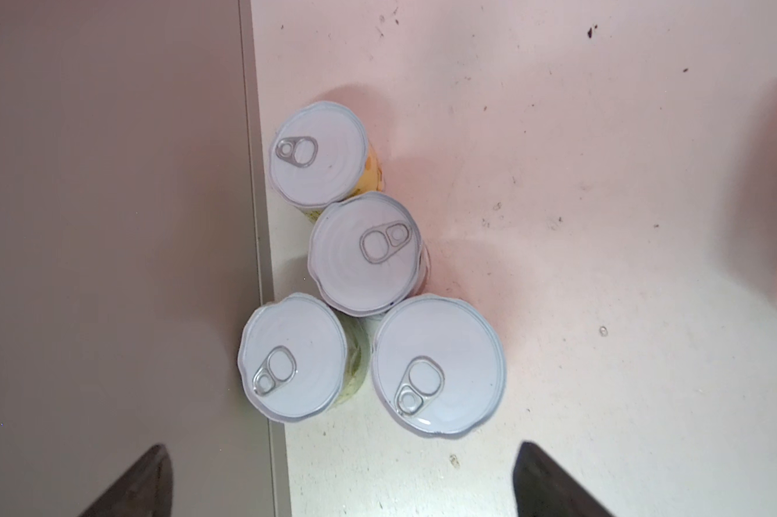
The real-world width of the lid @ 438,361 is close to 73 mm.
